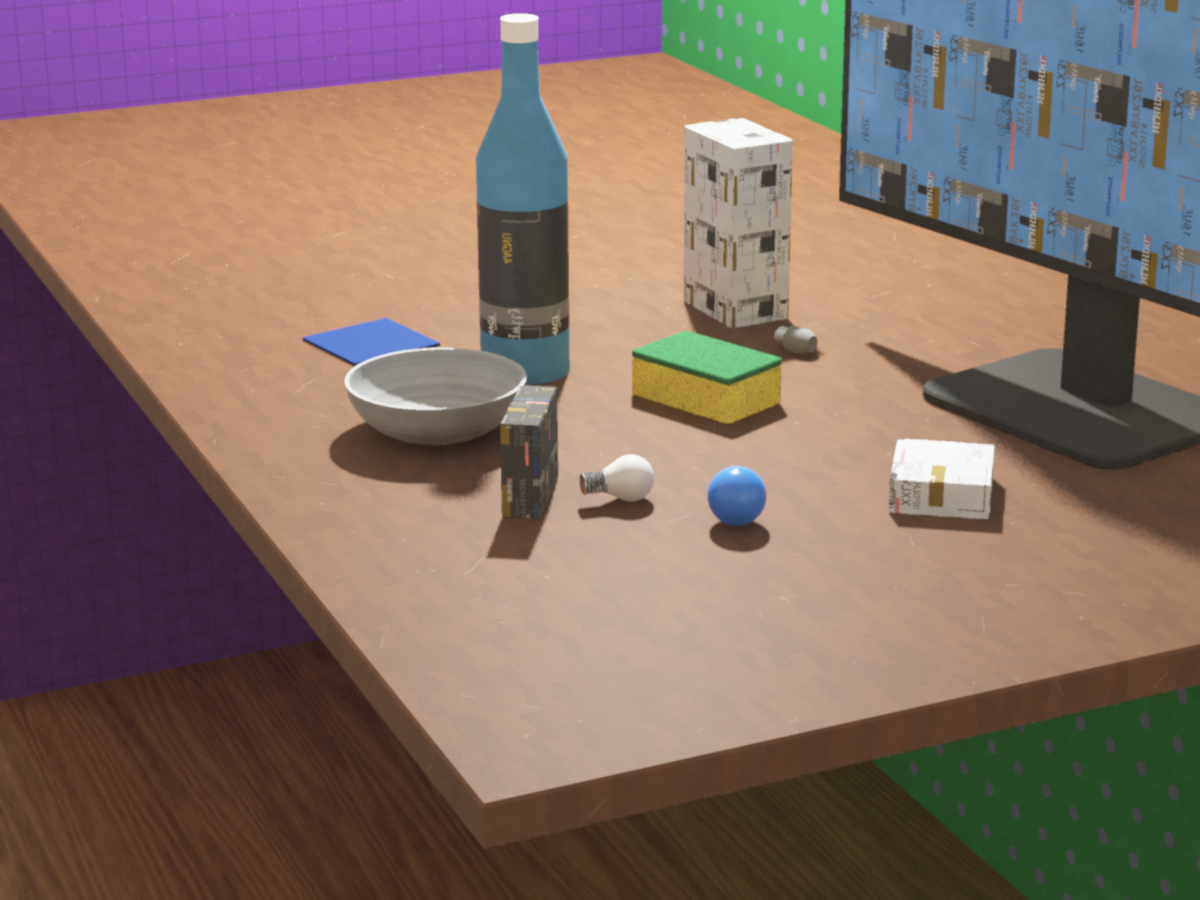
> The bulb seen at (x=620, y=479) is less than 300 centimetres from camera, true? Answer yes or no.
Yes
> Estimate the distance that separates pixel (x=1070, y=843) and the ball seen at (x=736, y=496). No need to be exact. Say it as you would aloud.
One hundred three centimetres
> Quick check: how far is the box seen at (x=941, y=479) from the bulb seen at (x=620, y=479)? No need to be exact. Say it as you would aloud.
Twenty-three centimetres
